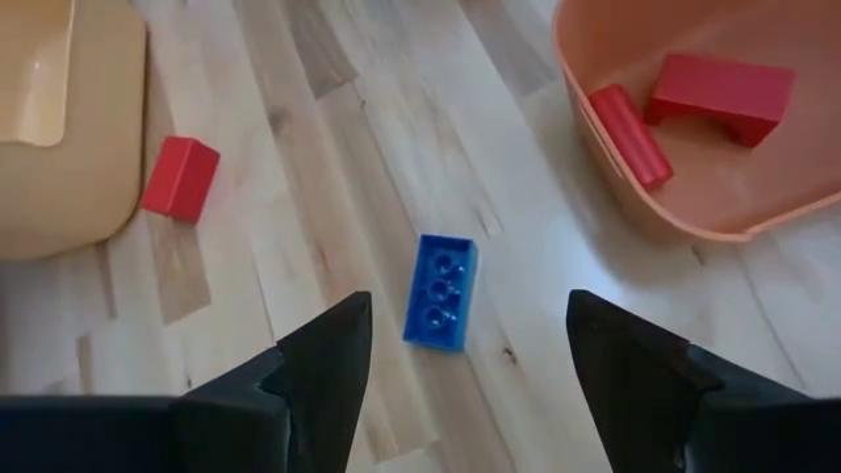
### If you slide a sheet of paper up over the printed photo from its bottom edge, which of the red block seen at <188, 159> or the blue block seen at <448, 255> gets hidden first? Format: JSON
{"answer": "the blue block"}

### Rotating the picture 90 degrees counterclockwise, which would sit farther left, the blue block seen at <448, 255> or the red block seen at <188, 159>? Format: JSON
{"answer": "the red block"}

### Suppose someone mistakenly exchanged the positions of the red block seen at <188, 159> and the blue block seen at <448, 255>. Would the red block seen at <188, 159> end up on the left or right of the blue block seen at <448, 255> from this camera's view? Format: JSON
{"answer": "right"}

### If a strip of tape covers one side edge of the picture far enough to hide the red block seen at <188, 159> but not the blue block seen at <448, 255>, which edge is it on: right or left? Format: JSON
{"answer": "left"}

